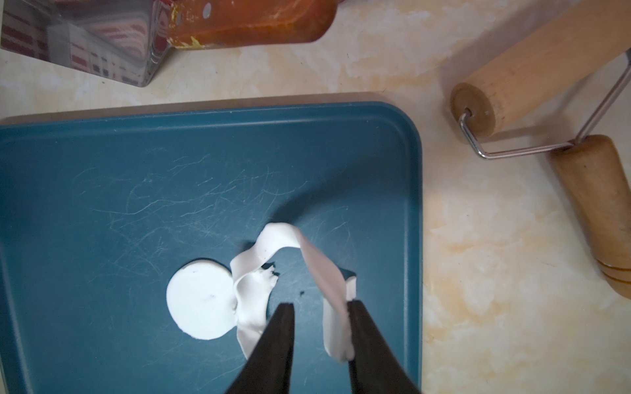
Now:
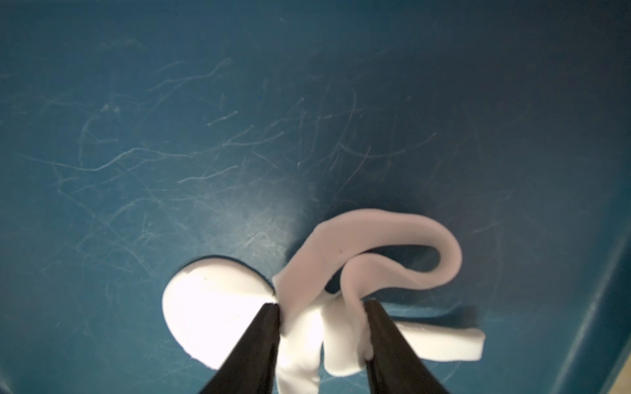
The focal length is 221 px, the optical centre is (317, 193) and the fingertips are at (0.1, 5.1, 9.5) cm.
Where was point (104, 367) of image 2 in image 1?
[119, 357]
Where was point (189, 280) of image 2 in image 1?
[184, 273]
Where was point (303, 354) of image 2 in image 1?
[252, 313]
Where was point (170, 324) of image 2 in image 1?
[170, 309]
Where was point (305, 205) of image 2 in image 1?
[248, 222]
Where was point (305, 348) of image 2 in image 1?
[253, 309]
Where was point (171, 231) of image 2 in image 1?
[175, 246]
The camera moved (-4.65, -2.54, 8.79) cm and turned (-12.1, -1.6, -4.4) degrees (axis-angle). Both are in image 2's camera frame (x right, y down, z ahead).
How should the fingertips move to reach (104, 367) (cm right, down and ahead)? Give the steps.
Match in image 1: (119, 357)
Lens distortion: small
Corrected for the turn = (119, 357) rotated by (12.1, 1.6, 4.4) degrees = (142, 278)
Disparity in y = 278 - 367 = -89 px
Pixels from centre = 278 - 193 = 85 px
Depth = (focal length * move down - pixels from centre * move ahead) / disparity = (221 * (-2.54) - 85 * 8.79) / (-89) = (-561.34 - 747.15) / (-89) = -1308.49 / (-89) = 14.7 cm
Right of the camera ≈ -14.3 cm
Down from the camera ≈ 10.9 cm
From the fingertips = (right, down, depth) - fingertips = (-14.3, 10.9, 14.7) - (0.1, 5.1, 9.5) = (-14.4, 5.8, 5.2) cm
Between the fingers? no
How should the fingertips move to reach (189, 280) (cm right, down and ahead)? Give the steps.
Match in image 1: (184, 273)
Lens distortion: small
Corrected for the turn = (184, 273) rotated by (12.1, 1.6, 4.4) degrees = (194, 213)
Disparity in y = 213 - 280 = -67 px
Pixels from centre = 213 - 193 = 20 px
Depth = (focal length * move down - pixels from centre * move ahead) / disparity = (221 * (-2.54) - 20 * 8.79) / (-67) = (-561.34 - 175.8) / (-67) = -737.14 / (-67) = 11.0 cm
Right of the camera ≈ -6.4 cm
Down from the camera ≈ 4.1 cm
From the fingertips = (right, down, depth) - fingertips = (-6.4, 4.1, 11.0) - (0.1, 5.1, 9.5) = (-6.5, -1.0, 1.5) cm
Between the fingers? no
